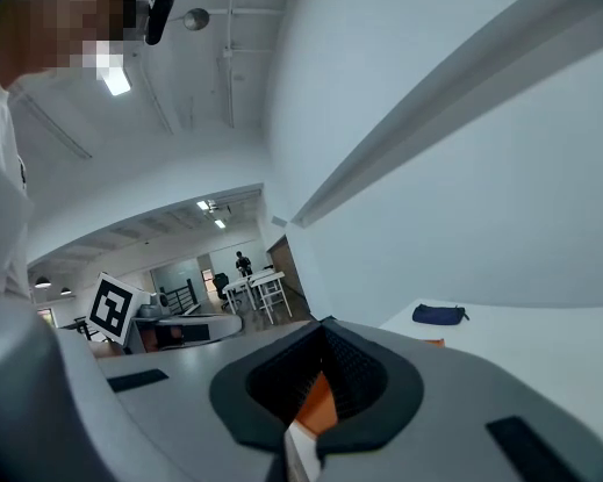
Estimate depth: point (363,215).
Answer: roughly 111.0 centimetres
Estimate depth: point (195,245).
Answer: roughly 478.8 centimetres
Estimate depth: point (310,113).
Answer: roughly 101.8 centimetres
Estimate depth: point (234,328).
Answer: roughly 21.1 centimetres
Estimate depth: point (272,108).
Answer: roughly 172.1 centimetres
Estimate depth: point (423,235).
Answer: roughly 70.4 centimetres
